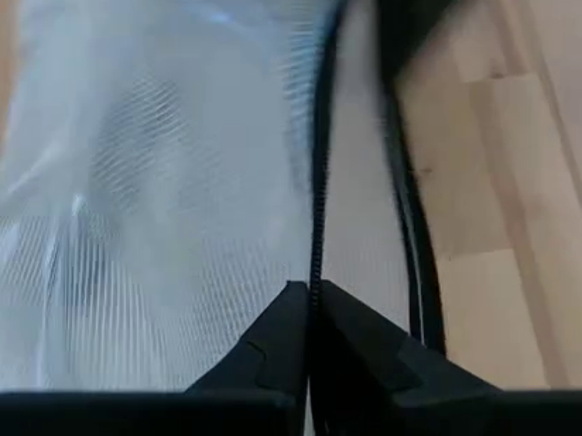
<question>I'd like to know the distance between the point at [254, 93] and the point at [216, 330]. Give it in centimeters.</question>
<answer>14.1</answer>
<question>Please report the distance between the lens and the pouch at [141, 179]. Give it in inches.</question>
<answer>10.3</answer>
